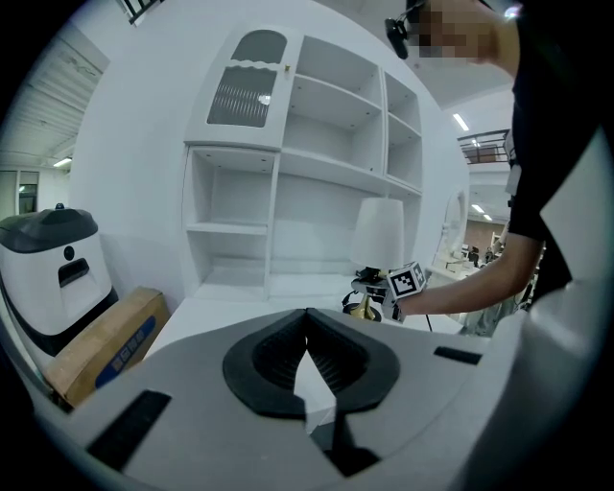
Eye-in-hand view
depth to the surface at (413, 312): 11.8 inches
depth of the surface at (191, 210): 15.5 inches
the surface at (369, 129) observed depth: 21.1 inches
estimated 3D distance, the surface at (369, 129) to the surface at (284, 175): 18.0 inches
Euclidean the surface at (206, 175)–the surface at (408, 226): 38.1 inches
the surface at (317, 230) depth from viewpoint: 29.6 inches
shallower of the surface at (284, 175) and the surface at (206, 175): the surface at (206, 175)
